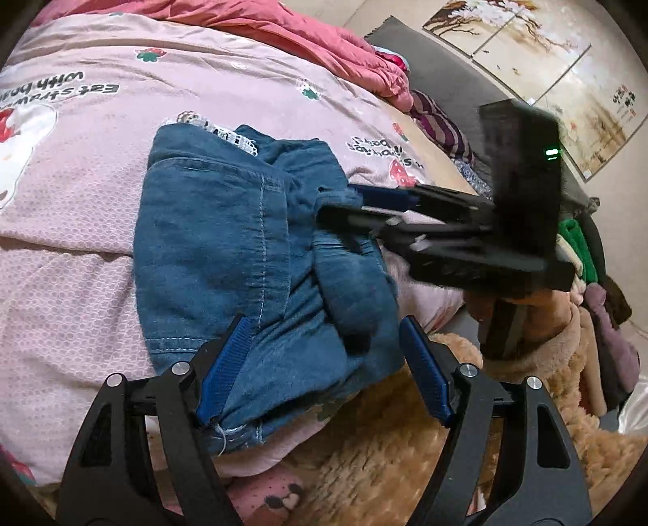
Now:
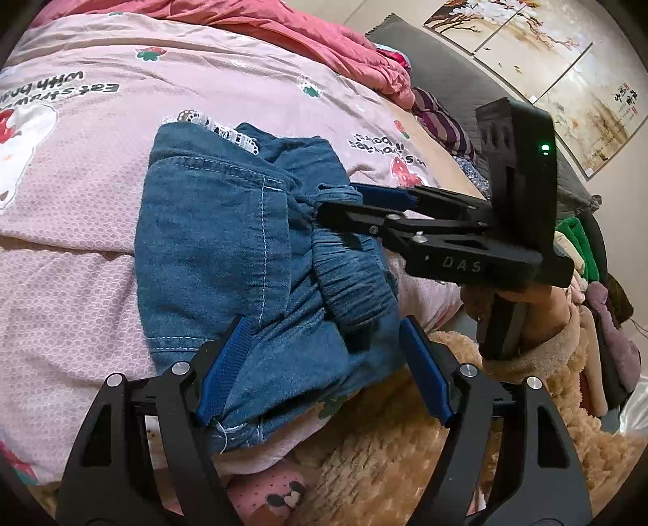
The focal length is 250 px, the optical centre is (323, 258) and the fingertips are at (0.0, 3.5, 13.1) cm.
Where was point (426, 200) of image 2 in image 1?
[427, 200]
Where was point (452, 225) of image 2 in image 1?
[453, 230]
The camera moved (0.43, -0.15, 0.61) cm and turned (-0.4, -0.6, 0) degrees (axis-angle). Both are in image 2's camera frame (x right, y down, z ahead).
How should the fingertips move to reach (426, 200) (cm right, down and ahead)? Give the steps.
Match in image 1: (427, 200)
Lens distortion: small
Corrected for the turn = (427, 200) rotated by (0.4, 0.6, 0) degrees = (430, 198)
Parallax in x = 430 − 426 = 4 px, too small to triangulate
Depth by eye ≈ 18.4 cm
Right of the camera ≈ 8.2 cm
Down from the camera ≈ -4.7 cm
From the fingertips = (right, down, depth) − fingertips = (8.2, -4.7, 18.4) − (0.0, 3.5, 13.1) = (8.2, -8.2, 5.3) cm
Between the fingers? no
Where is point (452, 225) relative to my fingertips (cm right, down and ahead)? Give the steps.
Match in image 1: (453, 230)
Lens distortion: too large to triangulate
Depth by eye ≈ 12.0 cm
Right of the camera ≈ 6.9 cm
Down from the camera ≈ -1.7 cm
From the fingertips = (right, down, depth) − fingertips = (6.9, -1.7, 12.0) − (0.0, 3.5, 13.1) = (6.9, -5.2, -1.1) cm
Between the fingers? no
